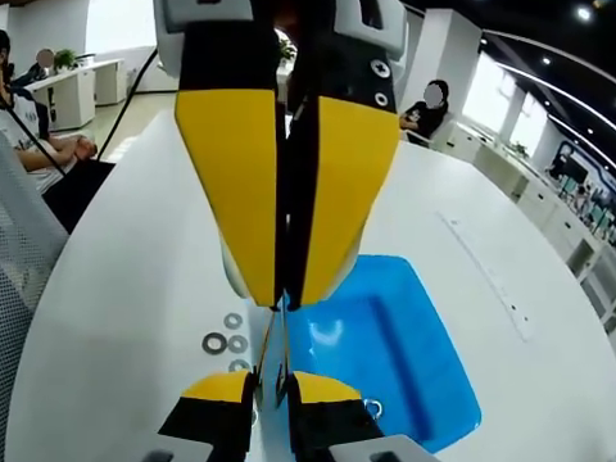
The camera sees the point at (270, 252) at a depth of 6 cm.
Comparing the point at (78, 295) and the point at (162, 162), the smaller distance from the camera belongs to the point at (78, 295).
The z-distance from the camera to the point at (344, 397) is 8 cm.
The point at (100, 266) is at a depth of 21 cm.
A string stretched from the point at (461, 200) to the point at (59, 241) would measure 76 cm.
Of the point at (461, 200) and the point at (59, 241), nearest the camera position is the point at (59, 241).
